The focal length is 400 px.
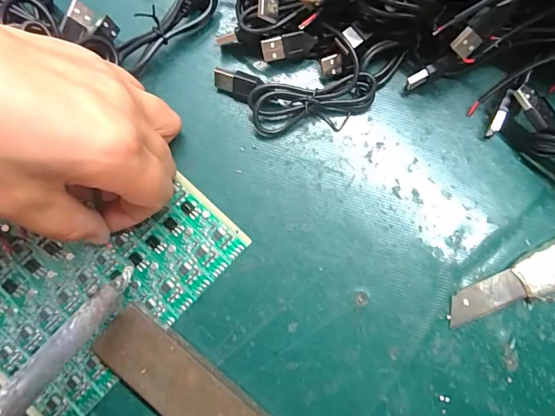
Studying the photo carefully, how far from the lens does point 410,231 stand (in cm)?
22.8

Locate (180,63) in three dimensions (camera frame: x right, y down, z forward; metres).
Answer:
(-0.061, -0.091, 0.256)

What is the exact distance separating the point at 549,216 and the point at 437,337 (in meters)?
0.100

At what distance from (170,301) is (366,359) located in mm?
114

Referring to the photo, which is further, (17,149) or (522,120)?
(522,120)

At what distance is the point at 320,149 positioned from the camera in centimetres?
24.0

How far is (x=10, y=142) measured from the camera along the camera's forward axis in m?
0.154

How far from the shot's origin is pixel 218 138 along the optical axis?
0.804 feet

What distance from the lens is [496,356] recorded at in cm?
21.3

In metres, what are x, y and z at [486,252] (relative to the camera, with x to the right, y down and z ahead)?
(0.122, 0.026, 0.223)

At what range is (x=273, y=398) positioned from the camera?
21.6 centimetres

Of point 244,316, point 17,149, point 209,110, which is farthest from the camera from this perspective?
point 209,110

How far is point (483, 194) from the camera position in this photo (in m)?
0.230

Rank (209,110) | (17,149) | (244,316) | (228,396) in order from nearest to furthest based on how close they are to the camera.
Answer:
(17,149), (228,396), (244,316), (209,110)

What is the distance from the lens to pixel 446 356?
213 millimetres

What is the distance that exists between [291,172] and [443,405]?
15.5 cm

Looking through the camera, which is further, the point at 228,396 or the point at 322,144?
the point at 322,144

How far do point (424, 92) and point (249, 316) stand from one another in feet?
0.566

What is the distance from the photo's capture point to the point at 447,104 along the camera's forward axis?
9.49 inches

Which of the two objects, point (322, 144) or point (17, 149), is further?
point (322, 144)

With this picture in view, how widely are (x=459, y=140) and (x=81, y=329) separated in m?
0.224

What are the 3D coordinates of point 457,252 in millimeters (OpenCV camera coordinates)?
(105, 26, 225)

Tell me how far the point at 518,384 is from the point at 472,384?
0.086 ft
